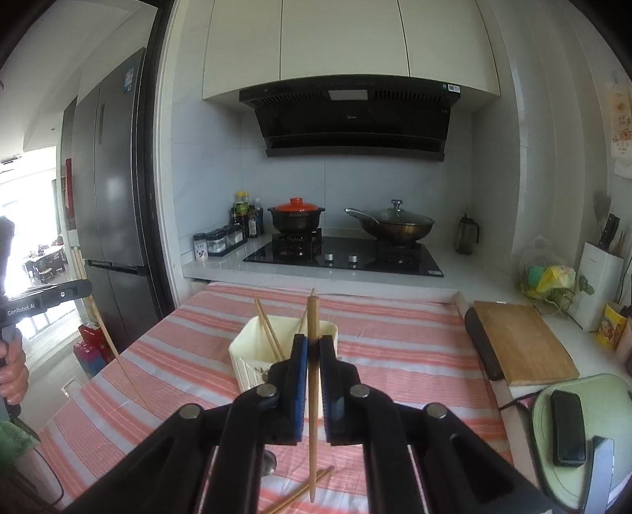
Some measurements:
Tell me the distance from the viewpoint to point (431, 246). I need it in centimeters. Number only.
117.8

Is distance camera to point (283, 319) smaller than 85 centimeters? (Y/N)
Y.

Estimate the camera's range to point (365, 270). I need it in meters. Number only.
0.856

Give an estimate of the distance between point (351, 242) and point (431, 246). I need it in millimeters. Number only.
417

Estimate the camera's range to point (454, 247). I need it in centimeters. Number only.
117.2

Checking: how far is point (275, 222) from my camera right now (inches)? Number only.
42.3

